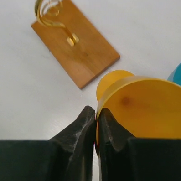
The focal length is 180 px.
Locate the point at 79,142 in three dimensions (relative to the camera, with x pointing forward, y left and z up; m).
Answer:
(0.074, 0.004, -0.021)

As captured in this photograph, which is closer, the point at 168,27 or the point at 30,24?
the point at 168,27

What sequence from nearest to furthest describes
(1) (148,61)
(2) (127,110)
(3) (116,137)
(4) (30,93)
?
(3) (116,137), (2) (127,110), (1) (148,61), (4) (30,93)

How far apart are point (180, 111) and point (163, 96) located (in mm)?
18

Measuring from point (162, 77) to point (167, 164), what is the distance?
0.401 m

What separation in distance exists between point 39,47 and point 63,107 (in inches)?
6.67

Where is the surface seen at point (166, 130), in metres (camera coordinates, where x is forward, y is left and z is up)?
(0.153, -0.066, -0.035)

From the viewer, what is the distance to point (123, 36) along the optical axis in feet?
1.412

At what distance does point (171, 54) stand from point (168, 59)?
1.4cm

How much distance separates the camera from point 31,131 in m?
0.437

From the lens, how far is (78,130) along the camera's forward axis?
91mm

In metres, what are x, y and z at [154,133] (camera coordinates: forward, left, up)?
(0.160, -0.058, -0.039)

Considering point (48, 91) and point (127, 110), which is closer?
point (127, 110)

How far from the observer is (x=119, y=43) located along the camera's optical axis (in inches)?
16.92

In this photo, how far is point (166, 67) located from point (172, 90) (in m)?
0.287

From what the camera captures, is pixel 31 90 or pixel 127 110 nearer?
pixel 127 110

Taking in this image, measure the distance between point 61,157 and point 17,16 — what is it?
1.781ft

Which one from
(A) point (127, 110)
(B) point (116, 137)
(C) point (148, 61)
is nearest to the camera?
(B) point (116, 137)

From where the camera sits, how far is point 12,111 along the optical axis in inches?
17.87

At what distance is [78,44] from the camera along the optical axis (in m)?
0.426

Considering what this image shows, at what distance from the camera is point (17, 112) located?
45.1 cm

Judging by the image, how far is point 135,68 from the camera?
0.413 m

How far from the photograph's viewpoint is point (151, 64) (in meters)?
0.408
